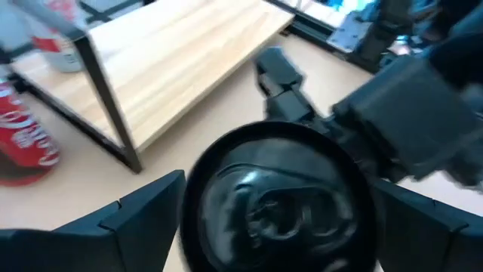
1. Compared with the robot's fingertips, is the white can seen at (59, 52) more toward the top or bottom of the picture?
The white can seen at (59, 52) is closer to the top edge than the robot's fingertips.
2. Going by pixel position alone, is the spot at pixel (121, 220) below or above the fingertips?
In the picture, the spot at pixel (121, 220) is below the fingertips.
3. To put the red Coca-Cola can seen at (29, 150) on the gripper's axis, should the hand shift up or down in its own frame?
You'd move down.
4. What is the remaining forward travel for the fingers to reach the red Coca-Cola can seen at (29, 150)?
Looks like 0.115 metres.
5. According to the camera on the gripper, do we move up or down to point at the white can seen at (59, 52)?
Up, toward the white can seen at (59, 52).
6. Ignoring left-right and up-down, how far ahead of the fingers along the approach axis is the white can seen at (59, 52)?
0.186 metres along the approach axis.
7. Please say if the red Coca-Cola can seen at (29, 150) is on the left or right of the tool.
Left for the red Coca-Cola can seen at (29, 150).
